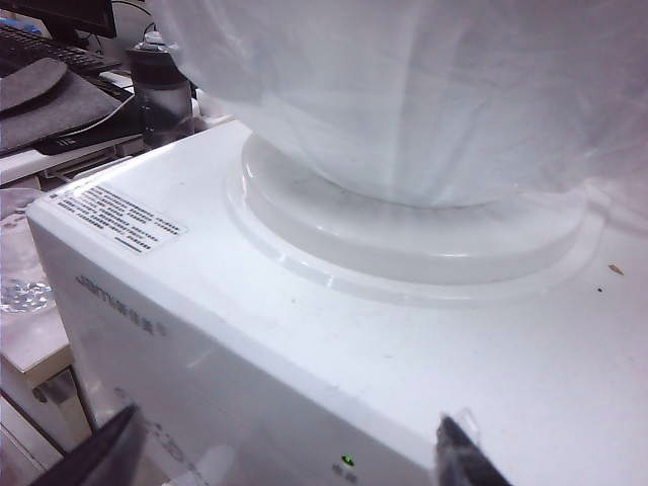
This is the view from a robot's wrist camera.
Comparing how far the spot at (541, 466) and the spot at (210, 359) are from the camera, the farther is the spot at (210, 359).
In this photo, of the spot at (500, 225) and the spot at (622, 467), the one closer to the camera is the spot at (622, 467).
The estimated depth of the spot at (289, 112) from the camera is 160 millimeters.
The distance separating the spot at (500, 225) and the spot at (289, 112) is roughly 113 millimeters.
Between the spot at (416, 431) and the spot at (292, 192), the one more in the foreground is the spot at (416, 431).
